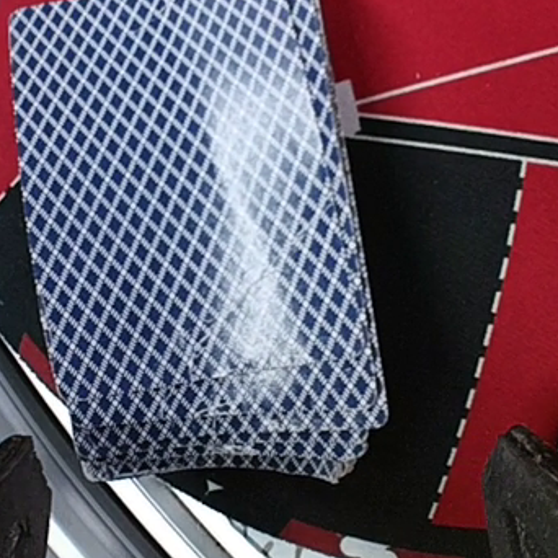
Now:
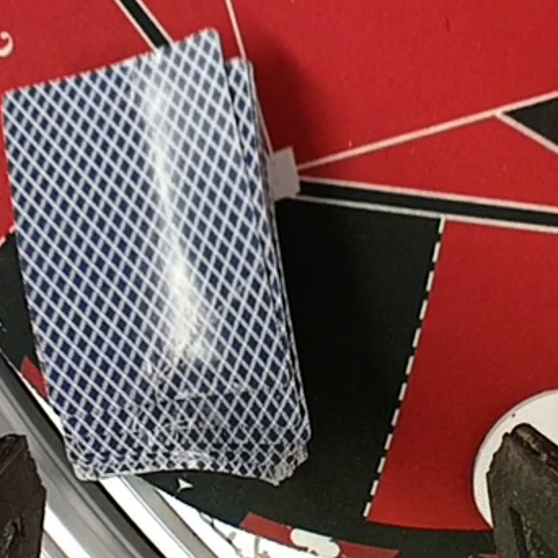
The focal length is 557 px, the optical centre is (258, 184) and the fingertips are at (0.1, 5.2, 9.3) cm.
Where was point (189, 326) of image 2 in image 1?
[234, 283]
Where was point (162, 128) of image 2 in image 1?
[203, 46]
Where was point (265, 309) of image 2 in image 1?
[333, 257]
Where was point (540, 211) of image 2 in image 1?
out of view
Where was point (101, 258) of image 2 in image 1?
[124, 201]
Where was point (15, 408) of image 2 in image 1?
[11, 398]
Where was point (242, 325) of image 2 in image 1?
[303, 279]
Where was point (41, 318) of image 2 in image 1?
[47, 276]
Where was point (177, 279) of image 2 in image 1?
[219, 225]
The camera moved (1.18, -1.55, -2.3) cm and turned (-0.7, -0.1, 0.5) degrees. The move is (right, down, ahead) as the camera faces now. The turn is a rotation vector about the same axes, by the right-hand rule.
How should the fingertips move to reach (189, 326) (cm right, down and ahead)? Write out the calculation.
Same point in image 1: (234, 283)
Lens distortion: small
With the camera's turn undone = (234, 283) rotated by (0.7, 0.1, -0.5) degrees = (236, 276)
Shift in y = 276 − 326 = -50 px
Pixels from centre = 276 − 184 = 92 px
Depth = (focal length × move down − pixels from centre × move ahead) ÷ shift = (557 × (-1.55) − 92 × (-2.3)) ÷ (-50) = (-863.35 − (-211.6)) ÷ (-50) = -651.75 ÷ (-50) = 13.0 cm
Right of the camera = (x − centre x) × depth ÷ focal length = (189 − 258) × 13.0 ÷ 557 = -1.6 cm
Down from the camera = (y − centre y) × depth ÷ focal length = (326 − 184) × 13.0 ÷ 557 = 3.3 cm
Offset = (right, down, depth) − fingertips = (-1.6, 3.3, 13.0) − (0.1, 5.2, 9.3) = (-1.7, -1.9, 3.7) cm
Would the fingertips close on that exact spot? no
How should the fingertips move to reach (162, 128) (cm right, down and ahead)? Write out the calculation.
Same point in image 1: (203, 46)
Lens distortion: small
With the camera's turn undone = (203, 46) rotated by (0.7, 0.1, -0.5) degrees = (203, 39)
Shift in y = 39 − 128 = -89 px
Pixels from centre = 39 − 184 = -145 px
Depth = (focal length × move down − pixels from centre × move ahead) ÷ shift = (557 × (-1.55) − (-145) × (-2.3)) ÷ (-89) = (-863.35 − 333.5) ÷ (-89) = -1196.85 ÷ (-89) = 13.4 cm
Right of the camera = (x − centre x) × depth ÷ focal length = (162 − 258) × 13.4 ÷ 557 = -2.3 cm
Down from the camera = (y − centre y) × depth ÷ focal length = (128 − 184) × 13.4 ÷ 557 = -1.3 cm
Offset = (right, down, depth) − fingertips = (-2.3, -1.3, 13.4) − (0.1, 5.2, 9.3) = (-2.4, -6.5, 4.1) cm
Would the fingertips close on that exact spot? no
